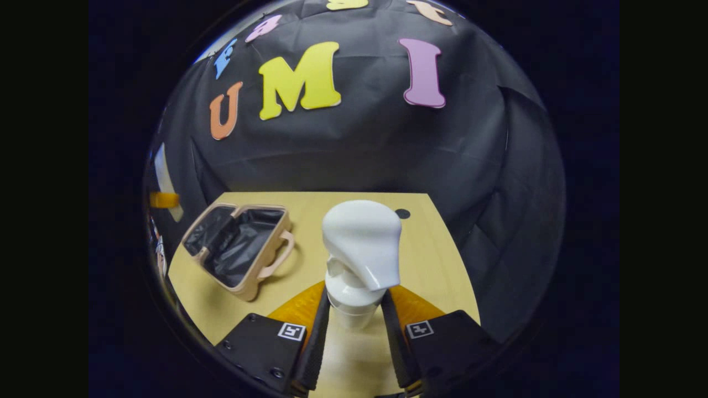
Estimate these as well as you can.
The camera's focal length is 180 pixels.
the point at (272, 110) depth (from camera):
56 cm
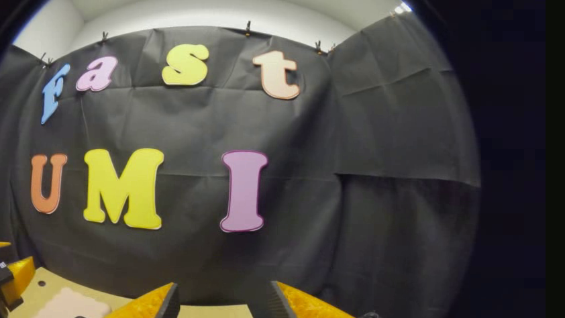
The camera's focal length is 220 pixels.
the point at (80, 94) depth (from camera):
62 cm
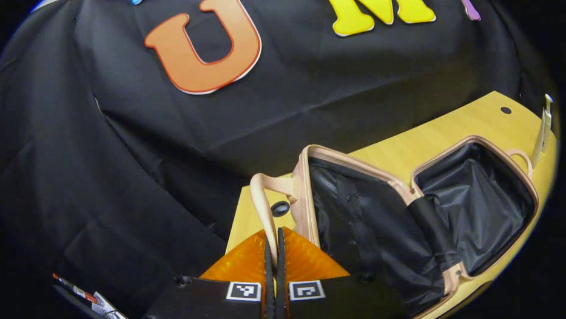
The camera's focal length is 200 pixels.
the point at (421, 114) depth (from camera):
45 cm
